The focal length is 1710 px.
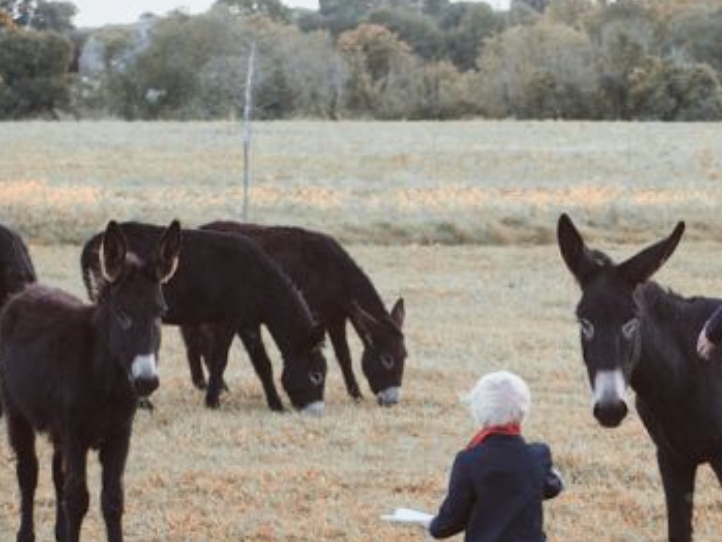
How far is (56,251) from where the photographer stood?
1257 inches

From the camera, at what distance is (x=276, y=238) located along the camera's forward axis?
59.4 ft

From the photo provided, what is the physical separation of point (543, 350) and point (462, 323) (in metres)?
2.85

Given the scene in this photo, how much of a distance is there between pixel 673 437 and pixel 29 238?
26.2 meters

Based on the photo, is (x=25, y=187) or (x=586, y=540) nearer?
(x=586, y=540)

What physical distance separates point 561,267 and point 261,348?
14.2 m

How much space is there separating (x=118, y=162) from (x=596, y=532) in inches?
1590

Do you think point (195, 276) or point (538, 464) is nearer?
point (538, 464)

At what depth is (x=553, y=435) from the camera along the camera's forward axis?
49.2ft

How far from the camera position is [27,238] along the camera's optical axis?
3374 centimetres

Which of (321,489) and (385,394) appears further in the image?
(385,394)

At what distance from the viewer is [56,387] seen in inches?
398

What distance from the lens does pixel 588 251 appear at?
8.45m

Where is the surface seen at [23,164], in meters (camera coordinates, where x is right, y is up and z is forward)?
(-9.74, 3.08, 49.28)

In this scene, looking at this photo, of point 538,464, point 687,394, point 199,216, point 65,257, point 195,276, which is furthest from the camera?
point 199,216

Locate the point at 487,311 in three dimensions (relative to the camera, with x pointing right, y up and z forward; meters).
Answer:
(1.80, -0.58, 24.43)

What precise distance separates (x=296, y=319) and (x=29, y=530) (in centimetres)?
656

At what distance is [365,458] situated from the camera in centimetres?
1428

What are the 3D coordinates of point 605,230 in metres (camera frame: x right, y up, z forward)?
(5.16, 0.85, 36.28)

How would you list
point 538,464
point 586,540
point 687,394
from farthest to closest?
point 586,540
point 687,394
point 538,464

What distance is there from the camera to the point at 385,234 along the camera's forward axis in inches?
1381

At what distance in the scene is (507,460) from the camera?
22.9 ft

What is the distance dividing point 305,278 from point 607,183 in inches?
1153
